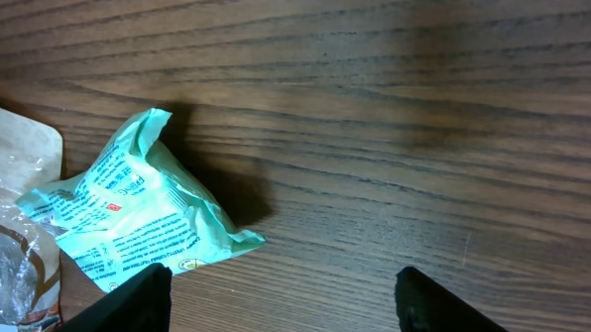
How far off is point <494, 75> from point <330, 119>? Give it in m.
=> 0.056 m.
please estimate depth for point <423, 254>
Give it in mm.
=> 138 mm.
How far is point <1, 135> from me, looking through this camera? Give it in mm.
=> 167 mm.
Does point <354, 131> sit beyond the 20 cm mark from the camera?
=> Nope.
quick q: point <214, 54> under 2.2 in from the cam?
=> Nope.
